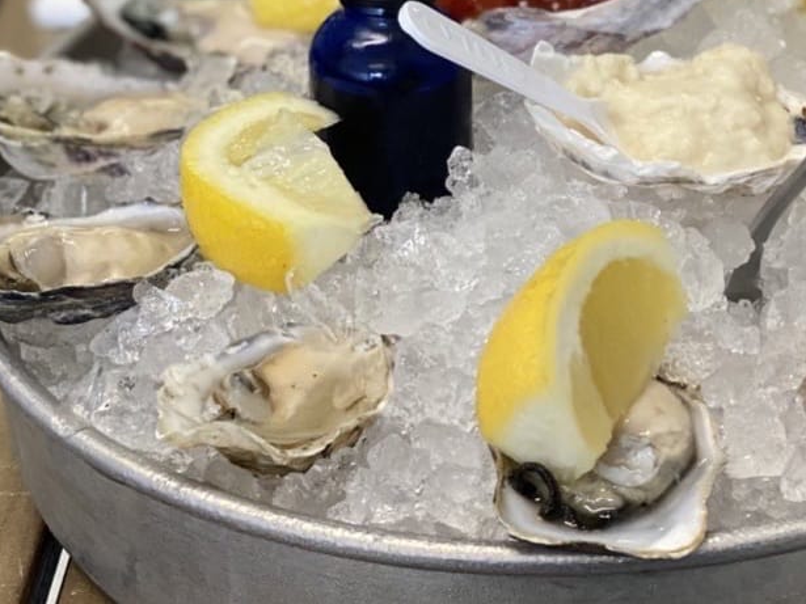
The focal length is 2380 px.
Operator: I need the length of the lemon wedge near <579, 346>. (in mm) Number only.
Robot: 61
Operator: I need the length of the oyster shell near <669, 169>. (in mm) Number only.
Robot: 68
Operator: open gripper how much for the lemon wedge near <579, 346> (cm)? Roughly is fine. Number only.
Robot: 4
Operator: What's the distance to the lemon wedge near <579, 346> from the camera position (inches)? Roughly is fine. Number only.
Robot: 21
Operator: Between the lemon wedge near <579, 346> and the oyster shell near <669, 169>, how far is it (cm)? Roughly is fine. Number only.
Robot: 7
